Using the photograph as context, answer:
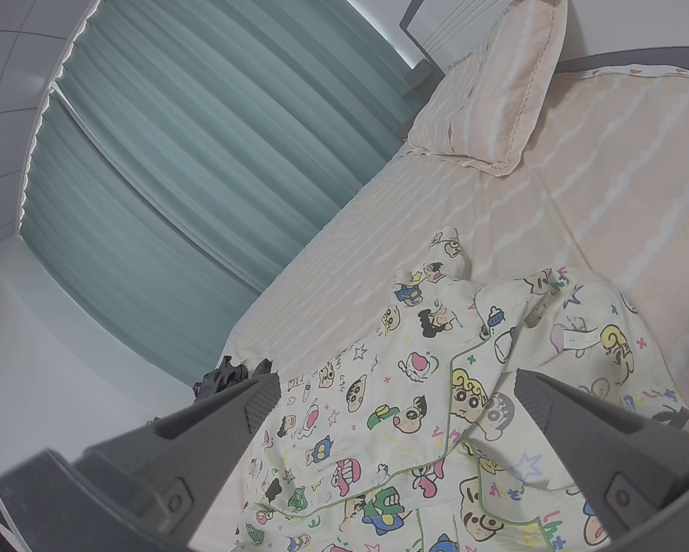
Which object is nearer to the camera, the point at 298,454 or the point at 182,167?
the point at 298,454

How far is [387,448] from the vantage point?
0.744 ft

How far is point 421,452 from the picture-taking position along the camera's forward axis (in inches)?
7.69

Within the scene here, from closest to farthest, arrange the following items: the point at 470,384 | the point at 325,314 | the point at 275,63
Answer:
the point at 470,384 < the point at 325,314 < the point at 275,63

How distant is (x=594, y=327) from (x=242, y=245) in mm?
1786

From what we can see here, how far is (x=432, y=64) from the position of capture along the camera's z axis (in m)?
0.879

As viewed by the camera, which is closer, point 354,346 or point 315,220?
point 354,346

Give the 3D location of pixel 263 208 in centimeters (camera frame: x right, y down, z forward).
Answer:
(-52.4, -41.3, 155.7)

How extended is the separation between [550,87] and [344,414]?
2.493ft

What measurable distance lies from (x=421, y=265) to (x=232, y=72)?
1.580m

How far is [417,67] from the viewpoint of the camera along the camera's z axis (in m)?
1.013

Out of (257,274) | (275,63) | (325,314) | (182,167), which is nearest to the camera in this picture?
(325,314)

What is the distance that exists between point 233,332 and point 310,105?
145.2cm

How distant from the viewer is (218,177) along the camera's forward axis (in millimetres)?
1446

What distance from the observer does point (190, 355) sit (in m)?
2.202

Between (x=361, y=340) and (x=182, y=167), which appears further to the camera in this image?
(x=182, y=167)

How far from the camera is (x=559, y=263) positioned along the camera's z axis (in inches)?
7.62

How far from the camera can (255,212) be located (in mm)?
1566

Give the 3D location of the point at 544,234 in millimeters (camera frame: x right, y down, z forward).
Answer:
(225, -43, 226)

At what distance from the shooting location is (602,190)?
179 mm

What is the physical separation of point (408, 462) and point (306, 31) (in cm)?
178.3

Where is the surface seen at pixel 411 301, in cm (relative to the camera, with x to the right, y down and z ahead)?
(9.1, 3.5, 33.6)

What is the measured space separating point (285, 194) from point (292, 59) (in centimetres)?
80.5
